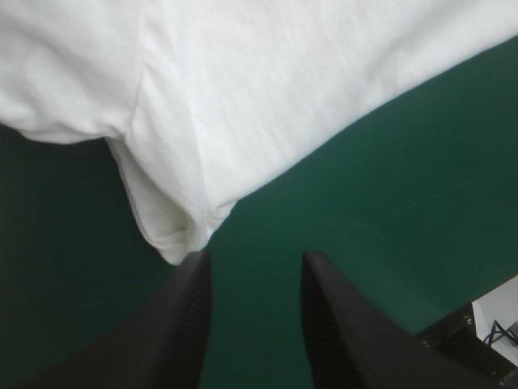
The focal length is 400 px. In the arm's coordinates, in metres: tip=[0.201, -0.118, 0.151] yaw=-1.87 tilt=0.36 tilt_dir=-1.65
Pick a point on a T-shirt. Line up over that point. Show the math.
T-shirt: pixel (283, 81)
Going straight down, the gripper lands at: (208, 208)
Error right in the image ≈ 0.038 m
Error up in the image ≈ 0.054 m
Image right, in the arm's axes = (cos(yaw), sin(yaw)) = (cos(-1.87), sin(-1.87)) = (-0.295, -0.956)
Image up, in the arm's axes = (-sin(yaw), cos(yaw)) = (0.956, -0.295)
Move = error right × image right + error up × image up = 0.038 × (-0.295, -0.956) + 0.054 × (0.956, -0.295) = (0.040, -0.052) m
New position = tip + move = (0.201, -0.118) + (0.040, -0.052) = (0.241, -0.170) m
Length of the move = √(0.040² + (-0.052)²) = 0.066 m
Lined up already (within 0.02 m)? 0.066 ≥ 0.02, so no
